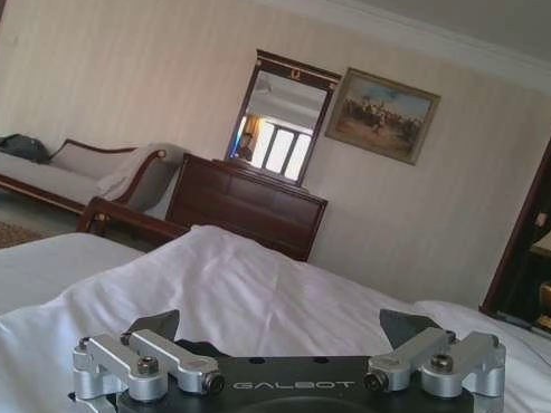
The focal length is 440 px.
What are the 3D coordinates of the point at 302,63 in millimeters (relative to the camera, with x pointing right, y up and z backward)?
(218, 1179, -3659)

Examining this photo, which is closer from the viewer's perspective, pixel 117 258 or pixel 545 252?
pixel 117 258

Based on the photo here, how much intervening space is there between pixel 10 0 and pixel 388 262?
4.024 m

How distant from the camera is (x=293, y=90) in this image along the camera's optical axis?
3.711 metres

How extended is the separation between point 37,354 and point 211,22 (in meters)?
3.690

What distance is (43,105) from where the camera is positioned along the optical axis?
3.843m

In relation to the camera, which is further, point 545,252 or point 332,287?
point 545,252

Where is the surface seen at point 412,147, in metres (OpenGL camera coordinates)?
(1.141, 0.487, -3.726)

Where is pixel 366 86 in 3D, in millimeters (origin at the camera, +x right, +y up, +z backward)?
(750, 997, -3719)

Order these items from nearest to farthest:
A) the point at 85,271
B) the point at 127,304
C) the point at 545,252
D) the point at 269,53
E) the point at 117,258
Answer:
the point at 127,304 → the point at 85,271 → the point at 117,258 → the point at 545,252 → the point at 269,53

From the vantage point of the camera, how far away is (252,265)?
4.625 feet

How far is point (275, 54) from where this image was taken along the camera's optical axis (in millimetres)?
3658

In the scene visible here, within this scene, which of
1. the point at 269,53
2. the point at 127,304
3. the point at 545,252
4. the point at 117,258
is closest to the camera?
the point at 127,304

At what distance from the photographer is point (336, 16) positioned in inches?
146.18

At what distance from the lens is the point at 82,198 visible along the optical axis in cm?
320.9

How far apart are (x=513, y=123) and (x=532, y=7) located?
3.326 ft

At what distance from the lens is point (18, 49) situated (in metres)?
3.829

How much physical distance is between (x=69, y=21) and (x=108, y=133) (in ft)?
3.386

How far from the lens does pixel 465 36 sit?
3626 mm

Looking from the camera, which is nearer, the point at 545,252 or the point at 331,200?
the point at 545,252

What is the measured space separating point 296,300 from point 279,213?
2.147 m

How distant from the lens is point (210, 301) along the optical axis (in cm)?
96.8

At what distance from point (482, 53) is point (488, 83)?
25.0 centimetres
